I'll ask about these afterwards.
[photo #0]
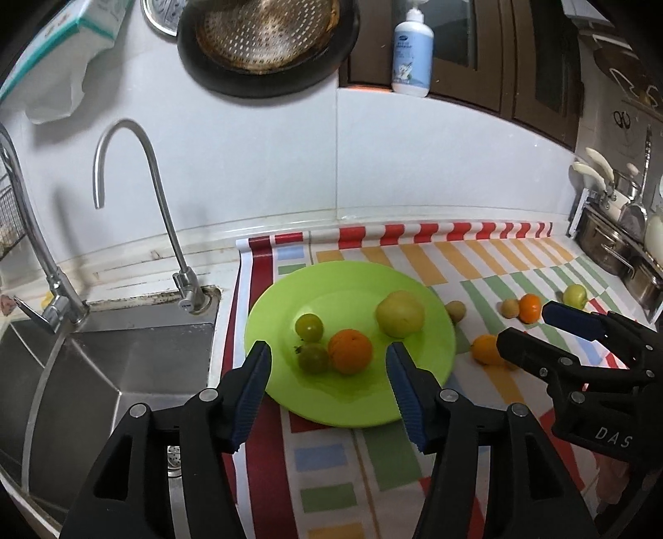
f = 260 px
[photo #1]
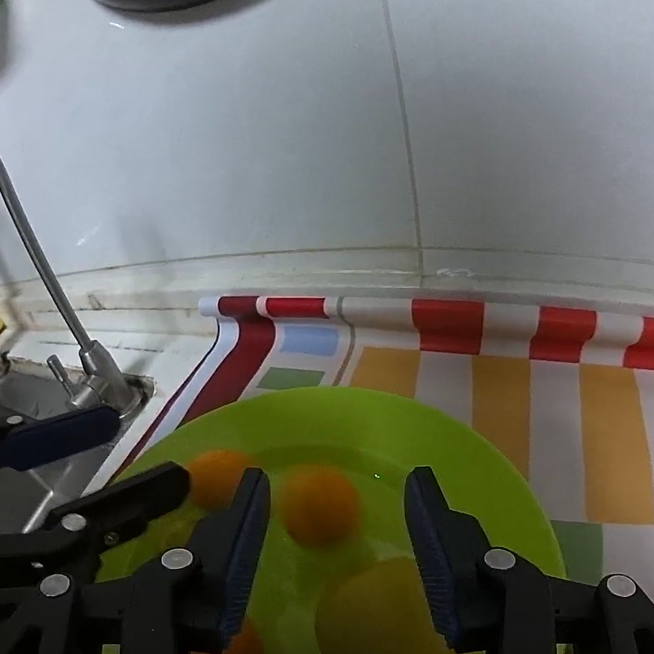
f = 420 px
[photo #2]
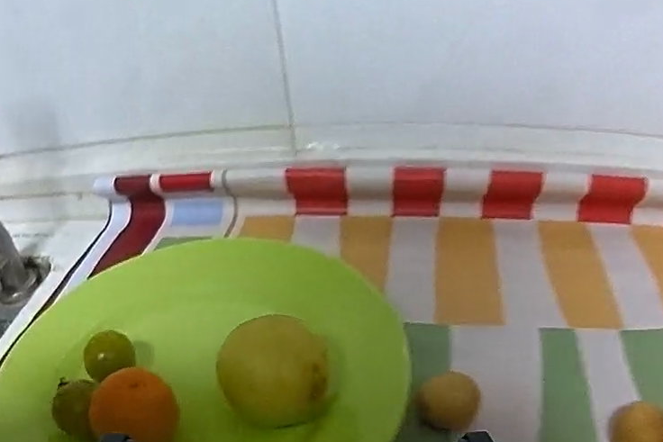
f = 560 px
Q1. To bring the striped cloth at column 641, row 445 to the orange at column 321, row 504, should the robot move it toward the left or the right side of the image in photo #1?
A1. left

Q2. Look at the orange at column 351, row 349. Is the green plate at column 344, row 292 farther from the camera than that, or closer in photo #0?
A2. farther

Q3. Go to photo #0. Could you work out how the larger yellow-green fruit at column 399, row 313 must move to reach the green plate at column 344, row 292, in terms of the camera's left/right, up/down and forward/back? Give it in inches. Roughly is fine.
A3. left: 2 inches, up: 1 inch, forward: 3 inches

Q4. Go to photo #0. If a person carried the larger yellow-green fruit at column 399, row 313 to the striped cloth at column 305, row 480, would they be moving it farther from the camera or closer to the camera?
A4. closer

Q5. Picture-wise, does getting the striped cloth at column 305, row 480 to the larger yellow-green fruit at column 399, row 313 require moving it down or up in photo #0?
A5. up

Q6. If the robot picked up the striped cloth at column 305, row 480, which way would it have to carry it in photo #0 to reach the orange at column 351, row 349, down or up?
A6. up

